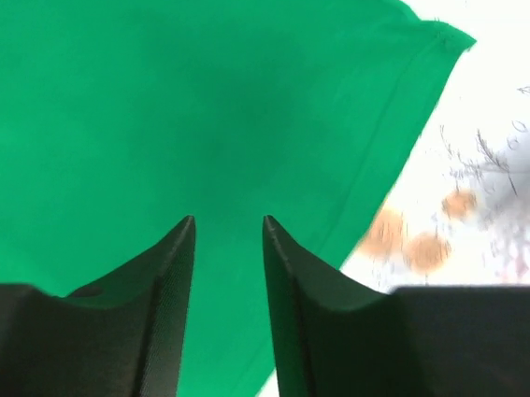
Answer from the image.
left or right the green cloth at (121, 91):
left
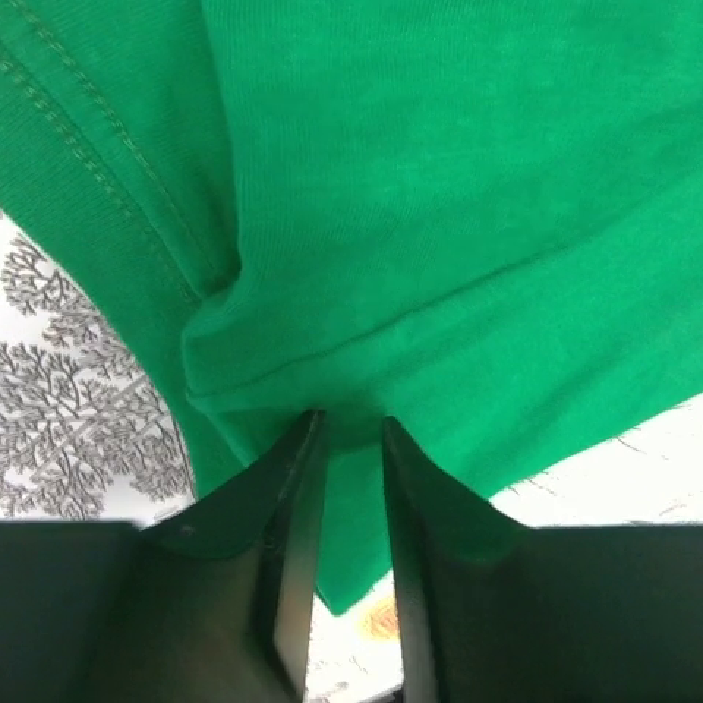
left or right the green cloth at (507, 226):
right
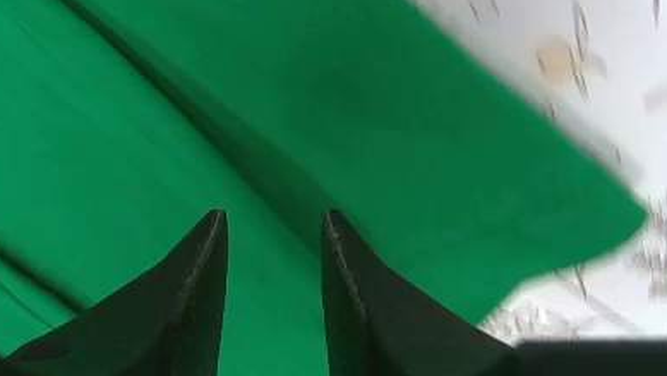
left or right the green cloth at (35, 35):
left
